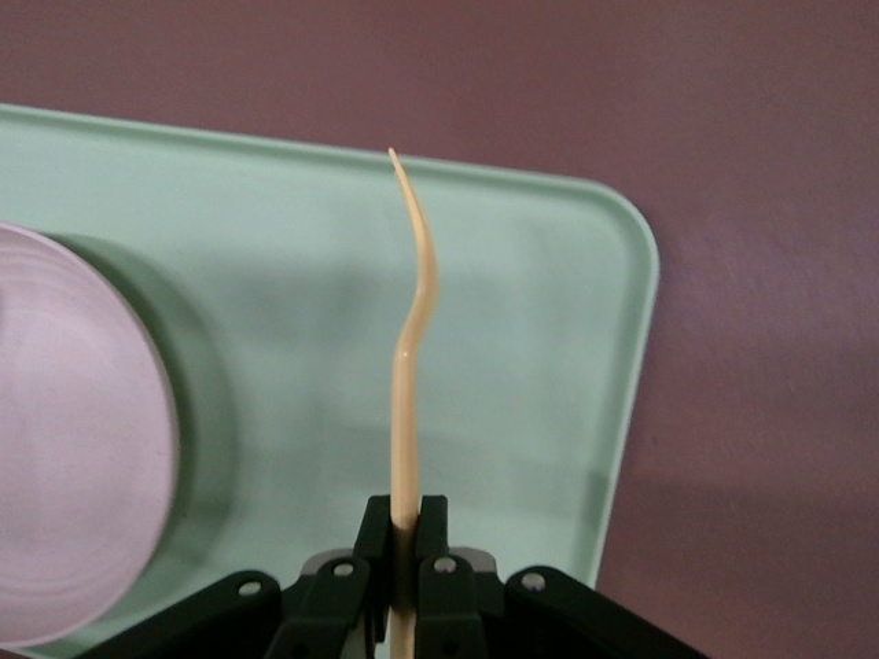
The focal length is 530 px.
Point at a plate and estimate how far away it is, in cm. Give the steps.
Position in the image: (87, 408)
Opposite edges: (88, 265), (88, 621)
Apparent size = 621 − 265 = 356 px
Real size ≈ 16.9 cm
Distance from the camera = focal length × real size / apparent size = 530 × 16.9 / 356 = 25.2 cm
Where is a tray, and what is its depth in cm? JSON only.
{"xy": [261, 254], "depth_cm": 23.9}
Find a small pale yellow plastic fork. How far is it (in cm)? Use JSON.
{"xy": [404, 433], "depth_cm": 14.5}
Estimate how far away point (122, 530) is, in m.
0.255
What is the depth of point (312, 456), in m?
0.243
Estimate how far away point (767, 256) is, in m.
0.208
